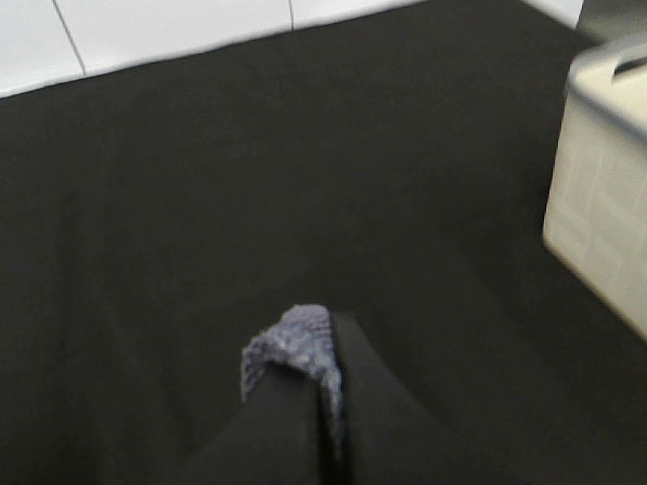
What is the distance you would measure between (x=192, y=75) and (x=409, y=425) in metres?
0.921

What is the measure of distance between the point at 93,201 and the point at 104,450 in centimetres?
34.4

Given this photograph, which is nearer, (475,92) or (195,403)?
(195,403)

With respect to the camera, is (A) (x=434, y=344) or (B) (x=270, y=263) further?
(B) (x=270, y=263)

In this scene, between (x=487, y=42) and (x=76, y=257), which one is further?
(x=487, y=42)

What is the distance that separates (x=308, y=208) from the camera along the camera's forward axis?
668mm

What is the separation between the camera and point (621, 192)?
18.50 inches

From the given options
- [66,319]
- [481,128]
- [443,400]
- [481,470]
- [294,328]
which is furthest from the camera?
[481,128]

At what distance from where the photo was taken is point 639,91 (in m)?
0.530

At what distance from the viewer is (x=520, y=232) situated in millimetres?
615

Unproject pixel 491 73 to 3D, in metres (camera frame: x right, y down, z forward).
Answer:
(0.267, -0.270, 0.844)

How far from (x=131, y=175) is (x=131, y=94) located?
217mm

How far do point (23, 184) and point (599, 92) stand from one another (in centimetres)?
71.8

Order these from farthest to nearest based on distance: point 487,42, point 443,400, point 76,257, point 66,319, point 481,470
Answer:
point 487,42 > point 76,257 > point 66,319 > point 443,400 > point 481,470

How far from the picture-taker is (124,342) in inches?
21.72

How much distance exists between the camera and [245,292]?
585 millimetres

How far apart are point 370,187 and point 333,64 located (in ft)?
1.053

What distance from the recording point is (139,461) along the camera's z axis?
47.0 centimetres

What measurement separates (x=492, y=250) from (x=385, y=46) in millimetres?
490

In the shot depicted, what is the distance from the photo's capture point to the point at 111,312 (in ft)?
1.902

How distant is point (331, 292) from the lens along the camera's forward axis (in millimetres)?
577

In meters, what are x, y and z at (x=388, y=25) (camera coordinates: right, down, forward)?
(0.121, -0.404, 0.980)

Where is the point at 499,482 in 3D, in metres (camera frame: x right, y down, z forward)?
(0.020, 0.027, 0.062)
